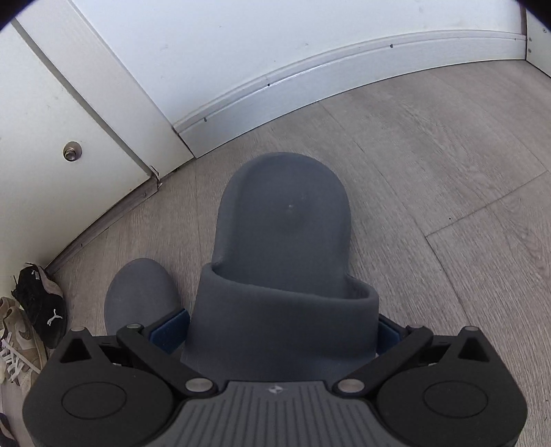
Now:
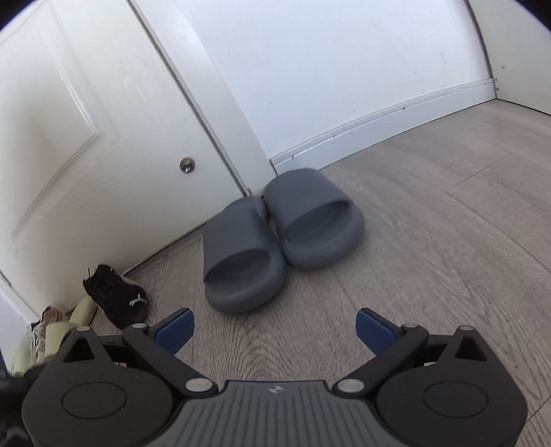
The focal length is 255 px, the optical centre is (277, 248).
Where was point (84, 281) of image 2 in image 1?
[12, 292]
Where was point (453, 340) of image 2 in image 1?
on the gripper
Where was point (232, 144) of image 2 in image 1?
[118, 115]
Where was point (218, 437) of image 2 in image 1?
on the gripper
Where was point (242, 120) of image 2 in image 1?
[126, 82]
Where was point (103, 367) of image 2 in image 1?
on the gripper
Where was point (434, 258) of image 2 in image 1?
hidden
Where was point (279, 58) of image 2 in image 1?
out of view
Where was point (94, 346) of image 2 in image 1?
on the gripper
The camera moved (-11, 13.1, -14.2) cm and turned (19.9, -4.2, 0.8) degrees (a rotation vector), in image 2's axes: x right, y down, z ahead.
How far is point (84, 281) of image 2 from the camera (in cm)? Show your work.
Same point in image 1: (12, 292)
Lens distortion: too large to triangulate
Depth ≈ 43.1 cm
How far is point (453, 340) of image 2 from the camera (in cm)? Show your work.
Same point in image 1: it moves with the camera, so can't triangulate
Depth ≈ 7.2 cm
